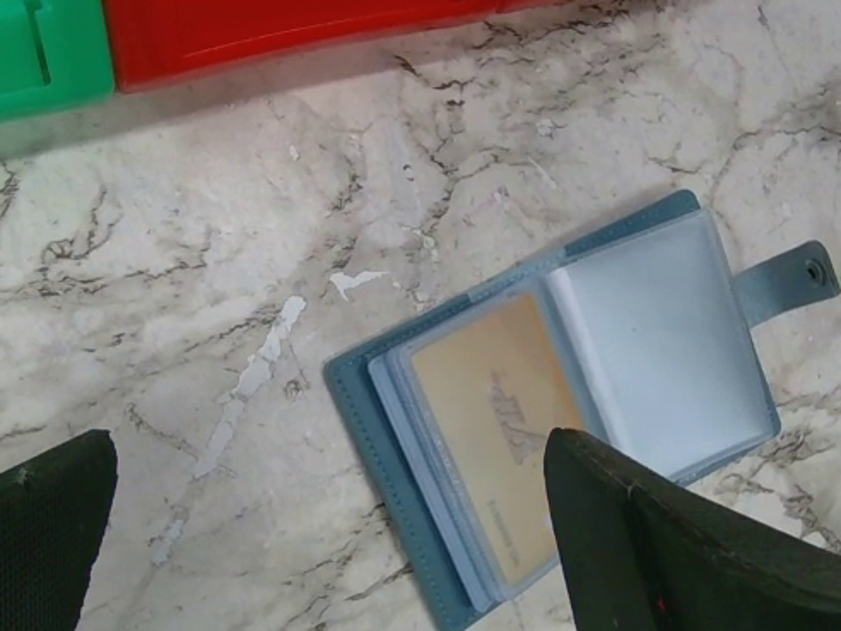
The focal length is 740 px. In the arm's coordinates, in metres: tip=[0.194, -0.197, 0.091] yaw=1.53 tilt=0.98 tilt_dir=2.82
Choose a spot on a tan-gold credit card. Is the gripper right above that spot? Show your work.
Tan-gold credit card: at (489, 430)
Spot straight below the gripper: (234, 427)
Error right in the image ≈ 0.083 m
Error up in the image ≈ -0.002 m
Image right, in the arm's axes = (cos(yaw), sin(yaw)) = (cos(1.53), sin(1.53)) = (0.041, 0.999)
Image up, in the arm's axes = (-sin(yaw), cos(yaw)) = (-0.999, 0.041)
Move = error right × image right + error up × image up = 0.083 × (0.041, 0.999) + (-0.002) × (-0.999, 0.041) = (0.005, 0.083) m
Target = tip + move = (0.194, -0.197) + (0.005, 0.083) = (0.199, -0.114) m
Length of the move = √(0.005² + 0.083²) = 0.083 m
Lined up (within 0.02 m)? 0.083 ≥ 0.02, so no
